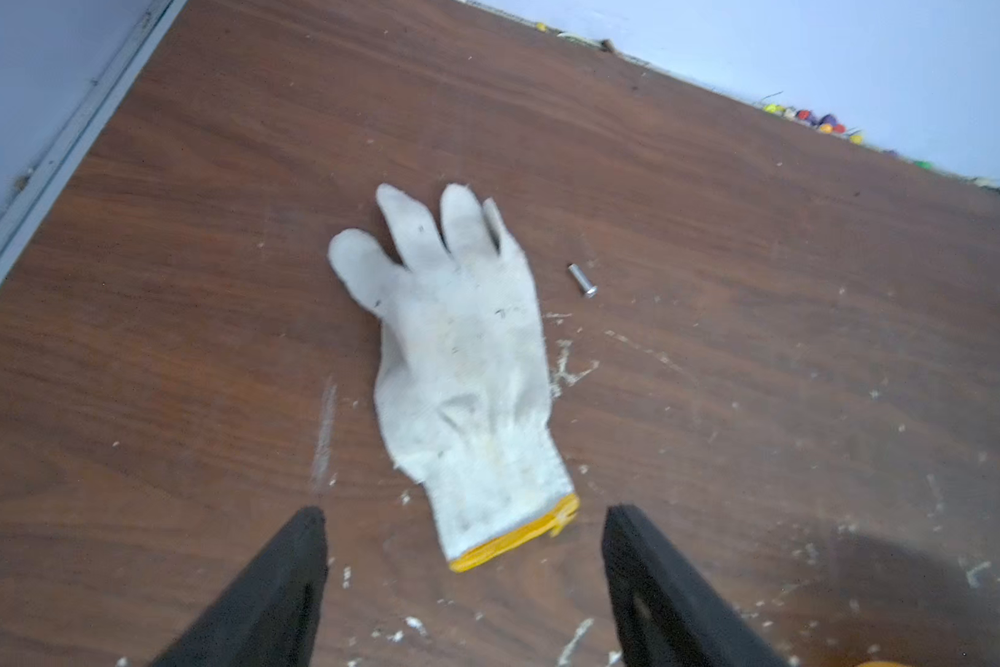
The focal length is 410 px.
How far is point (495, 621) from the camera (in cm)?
20.9
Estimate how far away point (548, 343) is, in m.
0.26
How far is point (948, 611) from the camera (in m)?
0.26
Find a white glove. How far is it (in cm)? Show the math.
Location: (459, 363)
Edges: (374, 392), (545, 341)
Apparent size = sqrt((545 - 374)^2 + (392 - 341)^2) = 178 px
True size: about 10.4 cm
Distance from the camera = focal length * true size / apparent size = 410 * 10.4 / 178 = 24.0 cm
